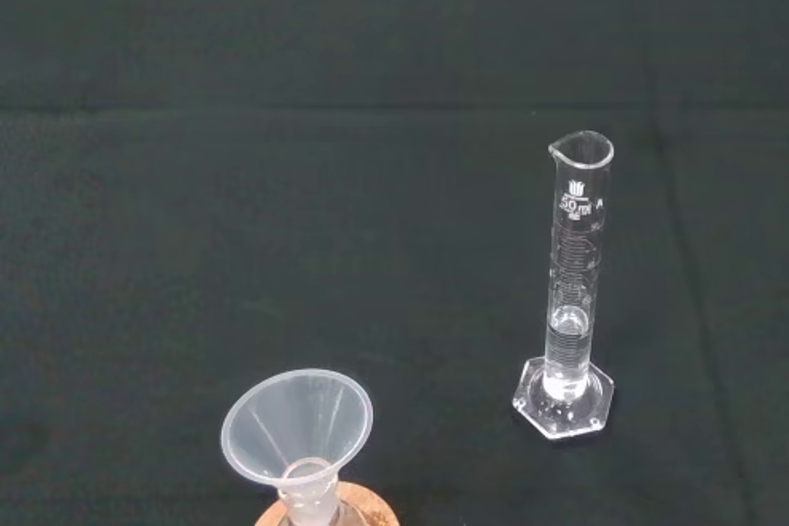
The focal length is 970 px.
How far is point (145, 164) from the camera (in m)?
0.738
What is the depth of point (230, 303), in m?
0.637
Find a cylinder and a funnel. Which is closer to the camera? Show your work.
Cylinder: pixel (569, 290), depth ≈ 51.3 cm
Funnel: pixel (298, 427), depth ≈ 44.0 cm
Compare the depths: 44.0 < 51.3
Closer: funnel
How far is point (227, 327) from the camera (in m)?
0.622
